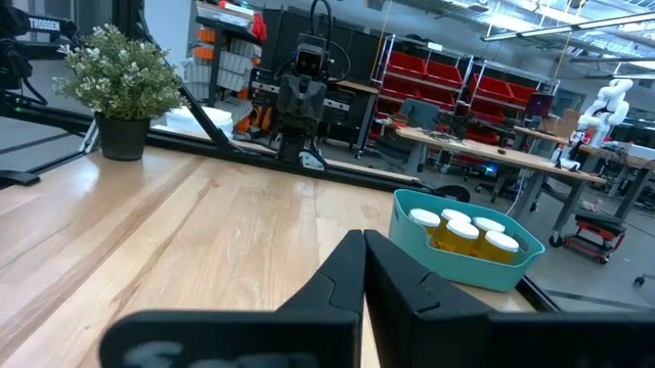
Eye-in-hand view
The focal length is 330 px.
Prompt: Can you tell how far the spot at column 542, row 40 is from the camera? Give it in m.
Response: From where the picture was taken, the spot at column 542, row 40 is about 4.8 metres away.

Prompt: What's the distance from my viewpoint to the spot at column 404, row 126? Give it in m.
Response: The distance from the camera to the spot at column 404, row 126 is 3.0 metres.

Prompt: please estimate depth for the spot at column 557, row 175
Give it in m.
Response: The spot at column 557, row 175 is at a depth of 2.7 metres.

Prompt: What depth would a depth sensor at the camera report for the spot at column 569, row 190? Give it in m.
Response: The camera sees the spot at column 569, row 190 at a depth of 3.2 metres.

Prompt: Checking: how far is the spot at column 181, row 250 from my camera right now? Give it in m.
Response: The estimated depth of the spot at column 181, row 250 from the camera is 0.4 metres.

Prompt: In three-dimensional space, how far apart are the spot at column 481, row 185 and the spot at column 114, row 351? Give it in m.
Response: The straight-line distance between the spot at column 481, row 185 and the spot at column 114, row 351 is 4.8 metres.

